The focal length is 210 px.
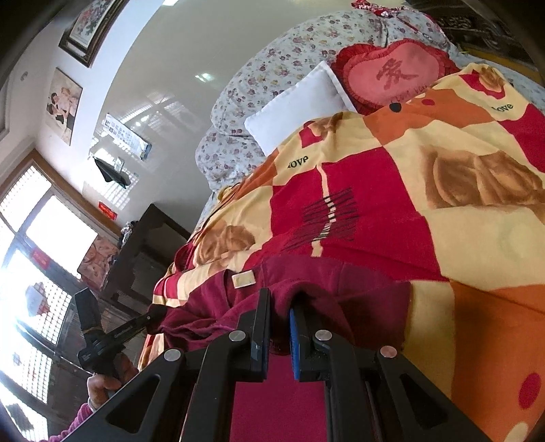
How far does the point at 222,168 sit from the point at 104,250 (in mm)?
1756

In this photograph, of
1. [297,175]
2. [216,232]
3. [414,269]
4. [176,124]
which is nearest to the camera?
[414,269]

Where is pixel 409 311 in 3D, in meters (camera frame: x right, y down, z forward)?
(0.118, 0.061, 0.147)

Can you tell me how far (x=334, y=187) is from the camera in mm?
334

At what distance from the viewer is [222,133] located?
86.6 centimetres

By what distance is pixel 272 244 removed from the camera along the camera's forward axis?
0.35 metres

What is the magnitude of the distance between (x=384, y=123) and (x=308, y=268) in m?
0.34

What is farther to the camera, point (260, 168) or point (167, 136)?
point (167, 136)

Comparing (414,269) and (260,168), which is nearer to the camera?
(414,269)

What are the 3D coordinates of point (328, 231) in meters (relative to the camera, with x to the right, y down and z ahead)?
(0.073, -0.013, 0.275)

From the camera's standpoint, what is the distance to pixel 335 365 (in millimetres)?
60

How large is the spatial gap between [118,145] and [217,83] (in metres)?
1.02

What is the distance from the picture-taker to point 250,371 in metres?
0.06

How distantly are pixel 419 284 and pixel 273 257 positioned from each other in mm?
170

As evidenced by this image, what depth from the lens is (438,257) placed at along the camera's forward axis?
0.484 feet

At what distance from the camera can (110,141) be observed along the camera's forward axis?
1202 mm

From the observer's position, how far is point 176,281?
49.8 centimetres
